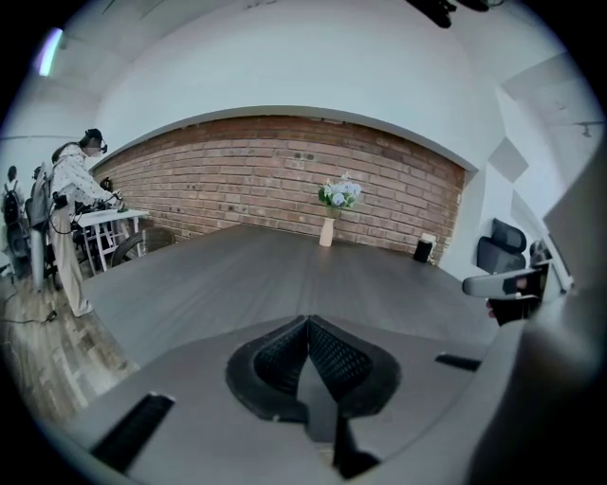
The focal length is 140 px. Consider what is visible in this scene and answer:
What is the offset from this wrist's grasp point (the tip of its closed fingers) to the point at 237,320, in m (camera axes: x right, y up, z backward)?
(-0.118, -0.072, -0.090)

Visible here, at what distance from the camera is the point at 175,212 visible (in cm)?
89.8

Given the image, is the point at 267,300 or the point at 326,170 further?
the point at 326,170

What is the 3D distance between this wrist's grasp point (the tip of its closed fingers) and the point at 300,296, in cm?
19.1

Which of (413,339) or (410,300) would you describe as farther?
(410,300)

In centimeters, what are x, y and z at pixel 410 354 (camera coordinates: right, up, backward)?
(15.7, -17.0, -15.4)

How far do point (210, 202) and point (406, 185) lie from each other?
1.260m

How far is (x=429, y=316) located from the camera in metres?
0.250

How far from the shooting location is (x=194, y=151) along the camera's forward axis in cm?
76.5

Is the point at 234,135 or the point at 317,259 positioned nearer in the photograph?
the point at 317,259

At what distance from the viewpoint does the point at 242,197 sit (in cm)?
82.5

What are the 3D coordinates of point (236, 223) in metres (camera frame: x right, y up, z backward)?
(-0.454, 0.128, -0.871)

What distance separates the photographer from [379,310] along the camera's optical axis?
0.272 metres

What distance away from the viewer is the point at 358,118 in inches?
22.43

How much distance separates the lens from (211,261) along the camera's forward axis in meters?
0.354

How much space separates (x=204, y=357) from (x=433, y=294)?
1.899ft

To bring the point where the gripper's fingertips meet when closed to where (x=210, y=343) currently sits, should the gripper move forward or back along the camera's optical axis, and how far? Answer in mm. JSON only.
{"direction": "forward", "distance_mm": 41}

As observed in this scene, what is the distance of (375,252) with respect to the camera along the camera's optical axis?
69.6 cm

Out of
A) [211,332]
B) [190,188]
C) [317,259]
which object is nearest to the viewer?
[211,332]

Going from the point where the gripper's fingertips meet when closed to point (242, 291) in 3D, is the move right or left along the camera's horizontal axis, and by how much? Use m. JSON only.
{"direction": "left", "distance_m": 0.140}

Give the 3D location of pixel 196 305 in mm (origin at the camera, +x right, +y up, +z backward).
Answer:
(-193, -111, -204)

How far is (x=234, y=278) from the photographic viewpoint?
0.306 meters

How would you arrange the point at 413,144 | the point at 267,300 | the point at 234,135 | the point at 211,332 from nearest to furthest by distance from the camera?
the point at 211,332 → the point at 267,300 → the point at 413,144 → the point at 234,135

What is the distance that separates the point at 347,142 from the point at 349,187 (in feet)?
1.267

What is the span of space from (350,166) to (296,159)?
306 mm

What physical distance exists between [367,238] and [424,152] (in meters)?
0.664

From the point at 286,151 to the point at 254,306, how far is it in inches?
31.96
